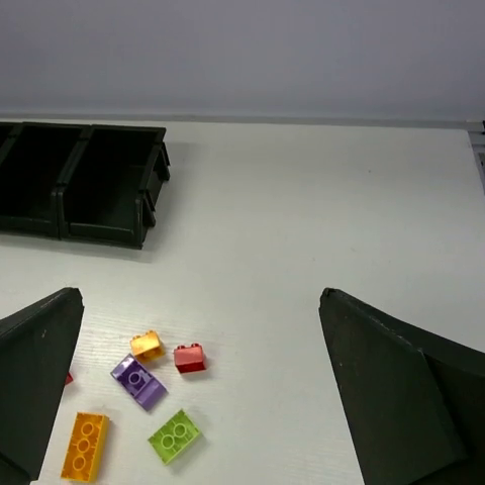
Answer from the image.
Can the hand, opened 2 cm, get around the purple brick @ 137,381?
No.

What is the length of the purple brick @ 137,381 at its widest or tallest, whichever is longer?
5.9 cm.

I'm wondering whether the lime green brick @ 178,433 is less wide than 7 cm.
Yes.

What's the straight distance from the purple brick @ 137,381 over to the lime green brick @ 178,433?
7.0 cm.

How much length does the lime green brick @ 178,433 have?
4.6 cm.

